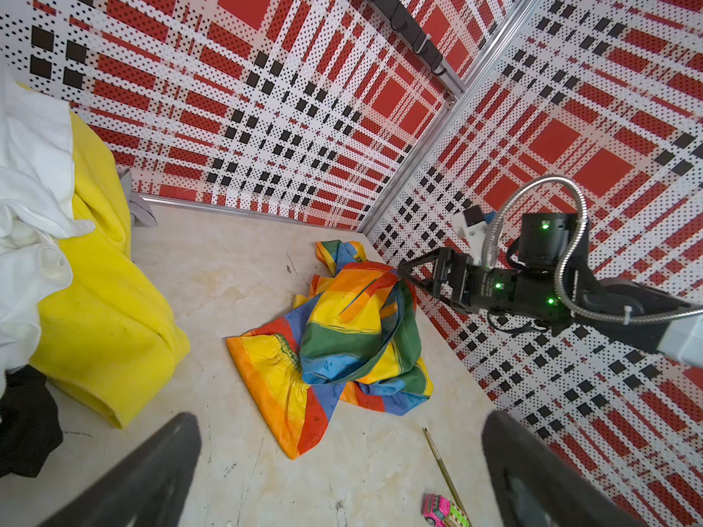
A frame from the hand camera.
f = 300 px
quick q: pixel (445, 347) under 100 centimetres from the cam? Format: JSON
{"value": true}
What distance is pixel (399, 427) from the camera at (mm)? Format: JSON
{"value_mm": 478}
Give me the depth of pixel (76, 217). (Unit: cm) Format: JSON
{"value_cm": 28.1}
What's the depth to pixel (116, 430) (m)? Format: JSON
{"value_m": 0.267}
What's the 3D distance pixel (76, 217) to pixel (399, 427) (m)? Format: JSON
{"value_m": 0.494}
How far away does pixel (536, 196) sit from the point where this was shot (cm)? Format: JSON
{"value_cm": 69.8}
